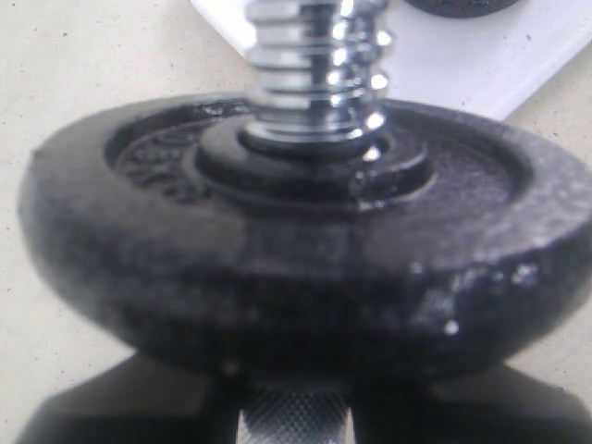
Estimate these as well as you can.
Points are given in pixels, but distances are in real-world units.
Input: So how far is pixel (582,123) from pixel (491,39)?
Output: 66 mm.
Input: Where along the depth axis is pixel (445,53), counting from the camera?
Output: 257 mm.
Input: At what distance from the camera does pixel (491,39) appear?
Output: 255 mm.
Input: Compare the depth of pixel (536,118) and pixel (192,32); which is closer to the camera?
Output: Pixel (536,118).
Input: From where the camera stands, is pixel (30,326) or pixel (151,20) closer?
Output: Pixel (30,326).
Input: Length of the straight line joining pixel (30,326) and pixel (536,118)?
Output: 305 mm.
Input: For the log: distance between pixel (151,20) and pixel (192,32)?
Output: 33 mm.
